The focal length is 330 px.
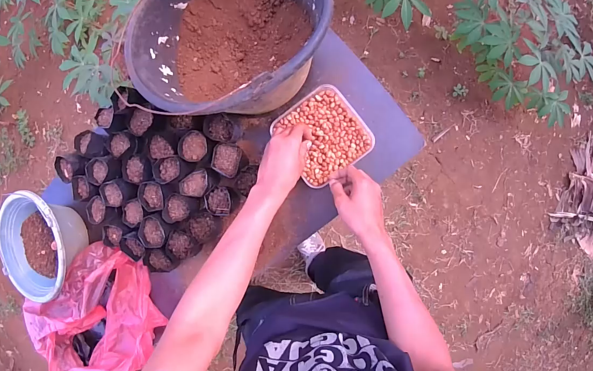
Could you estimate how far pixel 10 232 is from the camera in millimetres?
580

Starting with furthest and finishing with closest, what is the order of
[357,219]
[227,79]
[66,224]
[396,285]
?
[66,224] > [227,79] > [357,219] > [396,285]

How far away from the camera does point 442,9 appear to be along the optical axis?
4.249 feet

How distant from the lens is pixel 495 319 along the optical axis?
55.75 inches

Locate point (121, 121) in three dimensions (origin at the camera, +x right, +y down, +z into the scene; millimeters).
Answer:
(-363, -135, 613)

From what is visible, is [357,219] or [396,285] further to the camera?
[357,219]

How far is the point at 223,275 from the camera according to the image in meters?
0.39

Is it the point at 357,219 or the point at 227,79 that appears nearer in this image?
the point at 357,219

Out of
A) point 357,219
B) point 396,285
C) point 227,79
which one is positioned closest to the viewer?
point 396,285

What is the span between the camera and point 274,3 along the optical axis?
1.761 ft

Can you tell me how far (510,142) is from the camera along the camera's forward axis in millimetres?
1329

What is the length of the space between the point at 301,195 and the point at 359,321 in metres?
0.27

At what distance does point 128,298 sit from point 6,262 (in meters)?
0.34

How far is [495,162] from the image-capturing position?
1.34 metres

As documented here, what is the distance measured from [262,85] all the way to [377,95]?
29.0 cm

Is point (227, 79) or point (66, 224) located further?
point (66, 224)

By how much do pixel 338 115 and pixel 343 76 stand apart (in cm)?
9.2

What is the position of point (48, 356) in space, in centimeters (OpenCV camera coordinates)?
(-62.5, 43.6, 57.7)

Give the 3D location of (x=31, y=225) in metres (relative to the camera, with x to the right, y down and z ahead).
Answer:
(-0.659, 0.098, 0.623)

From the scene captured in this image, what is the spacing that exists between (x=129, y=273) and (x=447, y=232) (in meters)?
1.28

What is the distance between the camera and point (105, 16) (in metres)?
1.38

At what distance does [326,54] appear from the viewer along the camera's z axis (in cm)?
63.6

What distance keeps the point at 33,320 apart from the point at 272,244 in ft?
2.12
